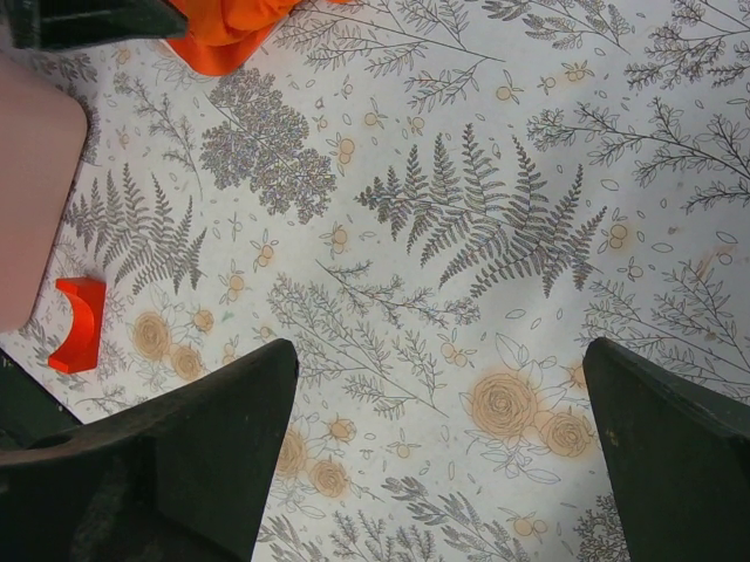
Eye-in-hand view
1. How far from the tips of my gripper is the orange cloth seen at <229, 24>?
29.8 centimeters in a straight line.
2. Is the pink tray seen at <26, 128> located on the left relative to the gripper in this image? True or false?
True
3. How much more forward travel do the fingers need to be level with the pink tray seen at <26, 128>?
24.3 centimeters along the approach axis.
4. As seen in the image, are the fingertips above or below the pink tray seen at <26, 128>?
In the image, the fingertips are below the pink tray seen at <26, 128>.
